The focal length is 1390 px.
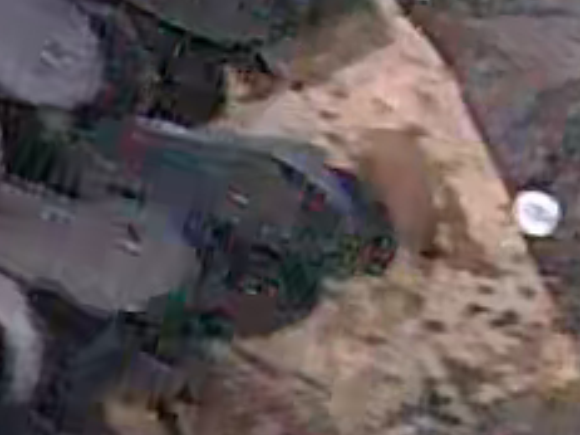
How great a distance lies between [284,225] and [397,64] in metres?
0.273

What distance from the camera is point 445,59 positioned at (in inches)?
57.97

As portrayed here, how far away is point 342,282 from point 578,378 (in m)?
0.231

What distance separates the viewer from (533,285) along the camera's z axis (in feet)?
4.315

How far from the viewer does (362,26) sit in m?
1.547

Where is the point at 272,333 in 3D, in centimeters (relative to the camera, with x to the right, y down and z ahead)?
(-1.5, 10.1, 122.7)

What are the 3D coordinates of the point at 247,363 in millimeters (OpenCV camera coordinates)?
(-37, 126, 1211)

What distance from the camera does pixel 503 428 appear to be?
122.6 centimetres

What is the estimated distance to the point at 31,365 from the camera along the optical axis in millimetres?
1114

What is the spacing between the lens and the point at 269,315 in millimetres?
1231

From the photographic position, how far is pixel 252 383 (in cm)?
120.4

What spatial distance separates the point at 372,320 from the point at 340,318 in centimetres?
3.2

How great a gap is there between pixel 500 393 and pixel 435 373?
2.40 inches

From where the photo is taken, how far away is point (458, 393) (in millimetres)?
1235

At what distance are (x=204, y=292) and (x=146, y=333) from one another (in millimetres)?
63

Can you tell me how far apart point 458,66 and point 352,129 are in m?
0.150

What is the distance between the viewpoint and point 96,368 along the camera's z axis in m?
1.153

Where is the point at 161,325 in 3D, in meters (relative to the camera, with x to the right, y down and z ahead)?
(-0.109, 0.092, 1.191)
